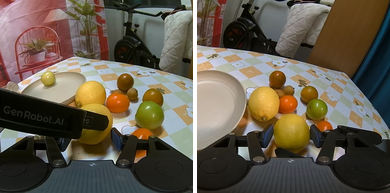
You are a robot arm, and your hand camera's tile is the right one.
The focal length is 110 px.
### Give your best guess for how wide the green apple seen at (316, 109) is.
~0.048 m

